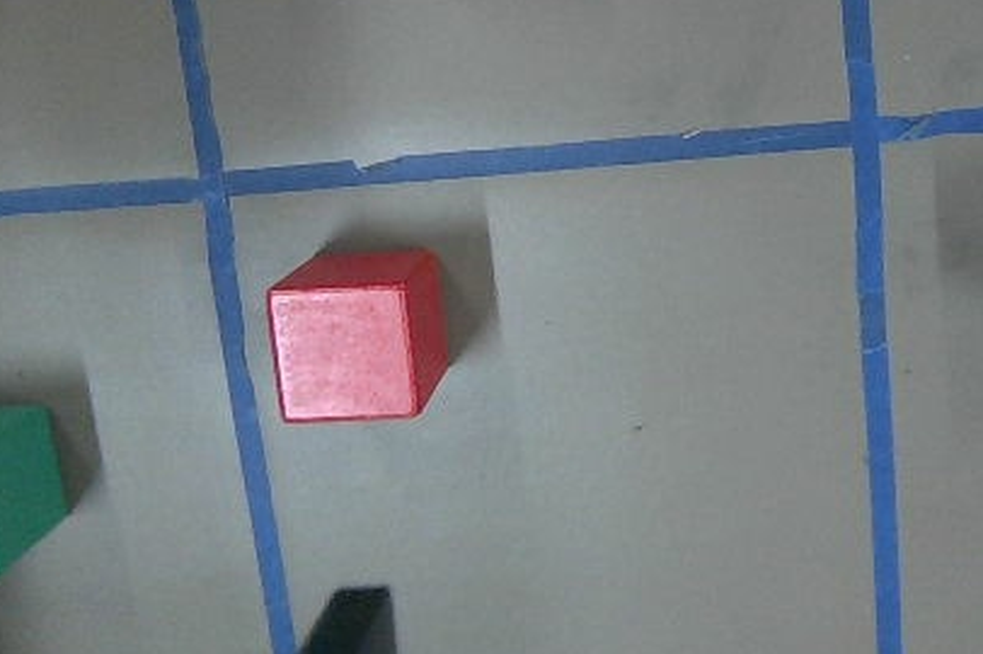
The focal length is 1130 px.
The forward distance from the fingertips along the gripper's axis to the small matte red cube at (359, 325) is 0.22 m.
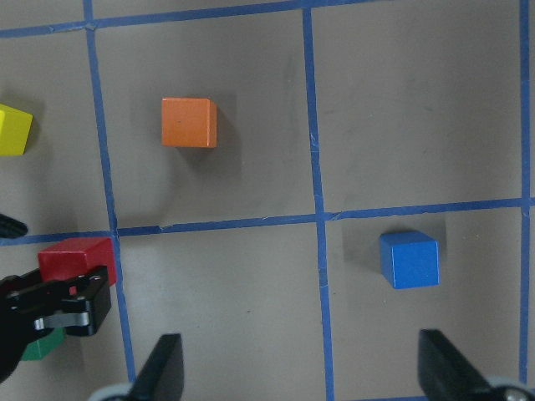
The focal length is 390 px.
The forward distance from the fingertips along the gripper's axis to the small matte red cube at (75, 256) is 0.19 m.
